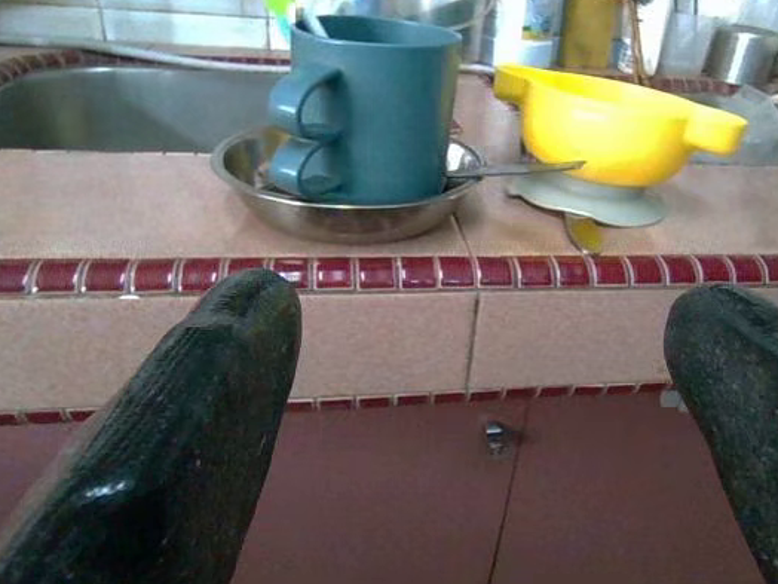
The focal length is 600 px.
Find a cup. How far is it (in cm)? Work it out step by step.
Location: (364, 101)
Endpoints: (271, 100), (450, 120)
Size in pixels = √((450 − 271)² + (120 − 100)²) = 180 px
True size ≈ 8.4 cm
Distance from the camera = focal length × true size / size in pixels = 600 × 8.4 / 180 = 28.0 cm
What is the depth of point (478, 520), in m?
0.475
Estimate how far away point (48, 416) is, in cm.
28.9
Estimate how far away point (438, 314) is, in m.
0.292
